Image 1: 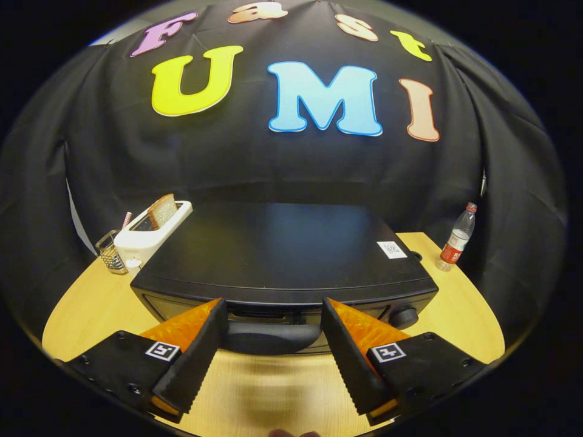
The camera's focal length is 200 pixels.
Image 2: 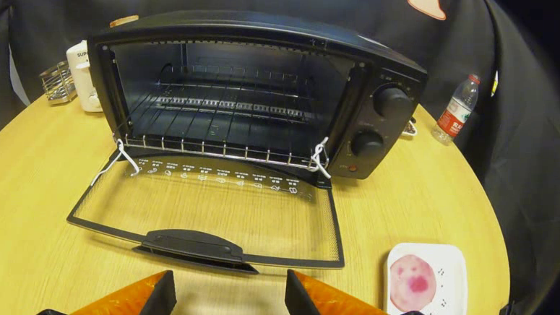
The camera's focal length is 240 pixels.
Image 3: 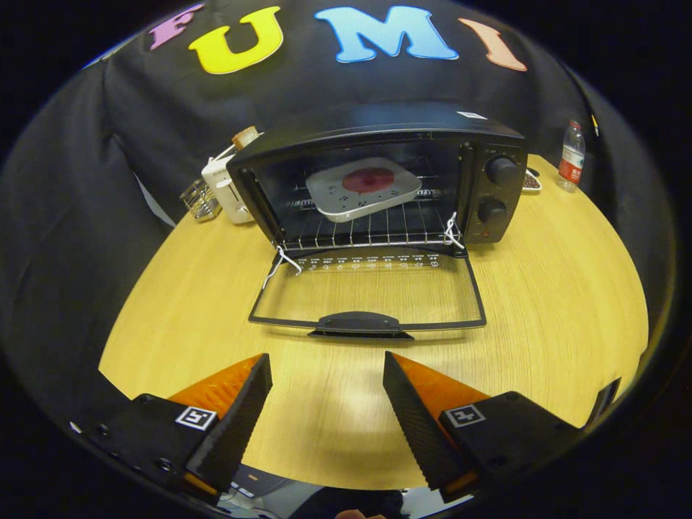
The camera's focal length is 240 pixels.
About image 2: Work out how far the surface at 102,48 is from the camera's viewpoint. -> 0.153 meters
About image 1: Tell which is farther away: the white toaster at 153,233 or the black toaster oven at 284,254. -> the white toaster
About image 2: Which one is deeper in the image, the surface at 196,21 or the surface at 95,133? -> the surface at 95,133
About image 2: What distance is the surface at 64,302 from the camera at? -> 0.112 meters
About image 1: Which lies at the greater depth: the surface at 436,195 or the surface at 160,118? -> the surface at 436,195
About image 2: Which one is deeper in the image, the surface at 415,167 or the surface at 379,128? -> the surface at 415,167
